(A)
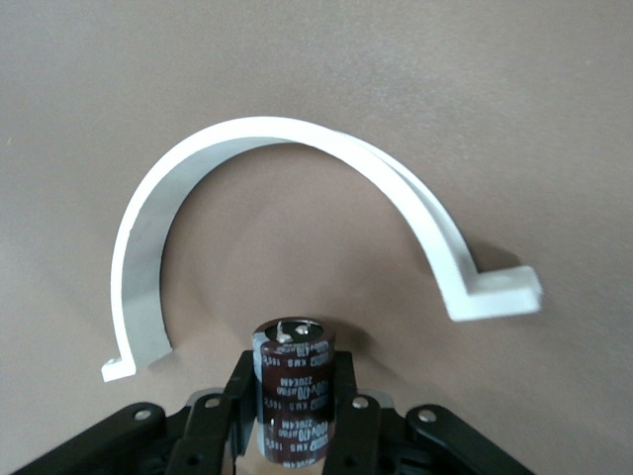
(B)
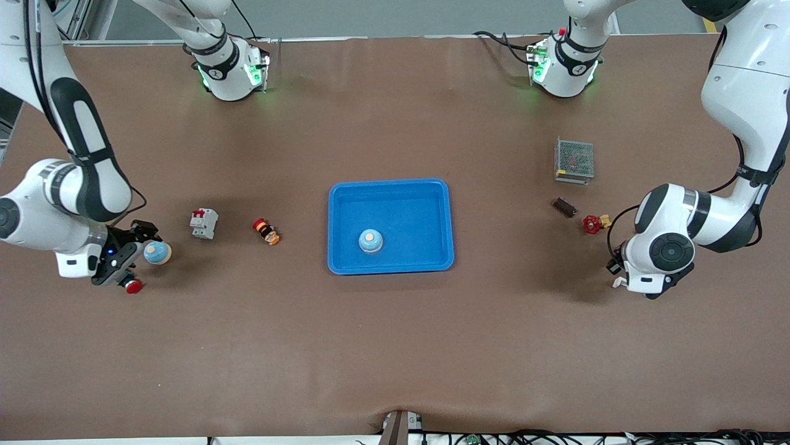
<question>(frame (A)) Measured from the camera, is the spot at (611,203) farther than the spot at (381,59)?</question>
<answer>Nope.</answer>
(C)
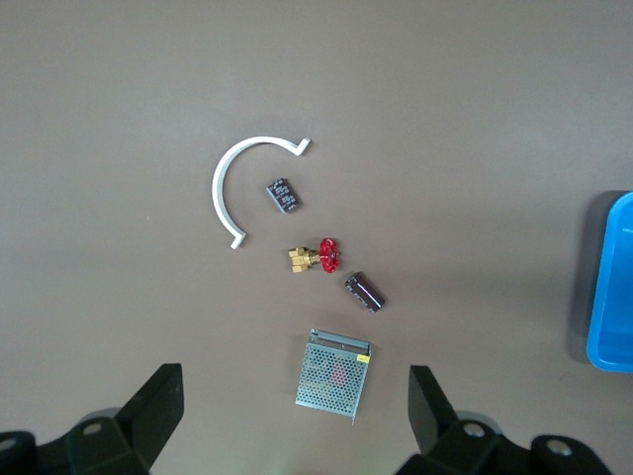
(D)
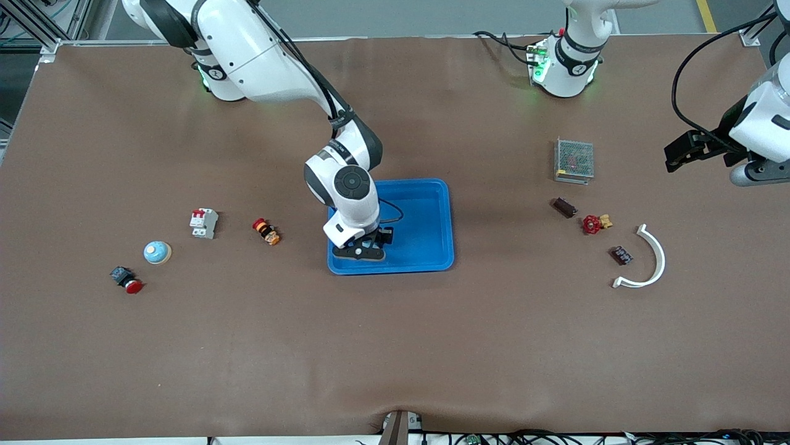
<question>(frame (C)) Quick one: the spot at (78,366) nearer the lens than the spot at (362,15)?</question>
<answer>Nope.</answer>
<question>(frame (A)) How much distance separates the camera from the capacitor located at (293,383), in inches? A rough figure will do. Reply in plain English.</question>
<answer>It's about 5 in away.</answer>
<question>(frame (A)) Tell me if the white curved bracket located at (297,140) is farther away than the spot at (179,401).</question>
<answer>Nope.</answer>
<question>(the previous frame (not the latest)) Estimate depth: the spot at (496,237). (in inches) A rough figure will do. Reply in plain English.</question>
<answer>It's 22 in away.</answer>
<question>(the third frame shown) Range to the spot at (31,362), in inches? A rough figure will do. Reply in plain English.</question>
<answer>Close to 27 in.</answer>
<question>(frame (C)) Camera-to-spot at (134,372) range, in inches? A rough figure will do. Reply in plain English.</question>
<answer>27 in.</answer>
